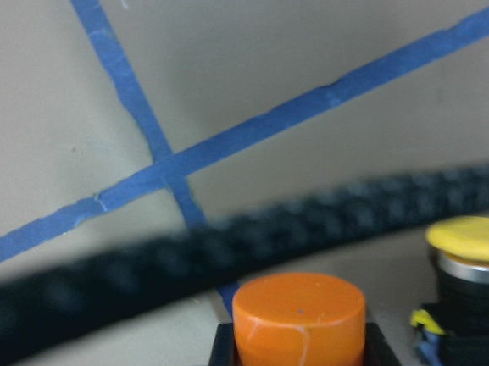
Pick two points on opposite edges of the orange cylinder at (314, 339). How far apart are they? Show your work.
Physical size ≈ 4.2 cm
Opposite edges: (236, 339), (363, 339)
Apparent size = 363 - 236 = 127 px
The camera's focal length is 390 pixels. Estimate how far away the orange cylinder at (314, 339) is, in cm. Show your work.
Depth = focal length · physical size / apparent size = 390 · 4.2 / 127 = 12.9 cm
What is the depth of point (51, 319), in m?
0.17
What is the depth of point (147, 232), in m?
0.17
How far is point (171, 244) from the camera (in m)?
0.17
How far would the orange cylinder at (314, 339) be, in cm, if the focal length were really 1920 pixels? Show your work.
Depth = focal length · physical size / apparent size = 1920 · 4.2 / 127 = 63.5 cm
